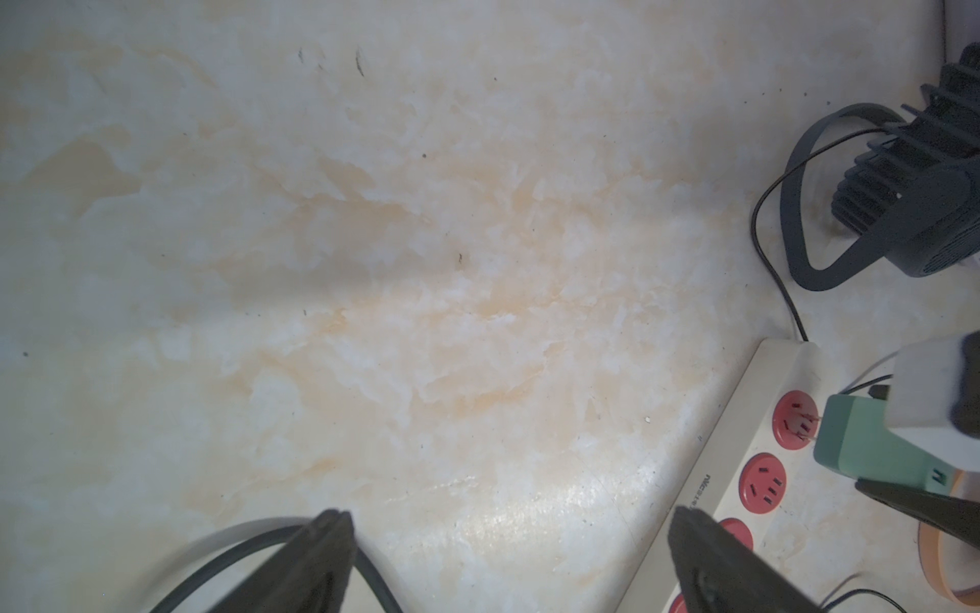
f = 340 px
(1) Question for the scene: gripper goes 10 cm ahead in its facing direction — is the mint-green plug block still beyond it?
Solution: no
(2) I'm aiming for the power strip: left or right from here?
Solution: right
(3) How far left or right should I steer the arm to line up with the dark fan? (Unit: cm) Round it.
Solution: right 22 cm
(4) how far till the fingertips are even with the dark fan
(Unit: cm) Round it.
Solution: 13 cm
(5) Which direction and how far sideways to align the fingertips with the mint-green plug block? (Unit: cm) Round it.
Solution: right 18 cm
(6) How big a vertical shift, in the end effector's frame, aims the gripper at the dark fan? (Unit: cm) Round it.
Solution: up 6 cm
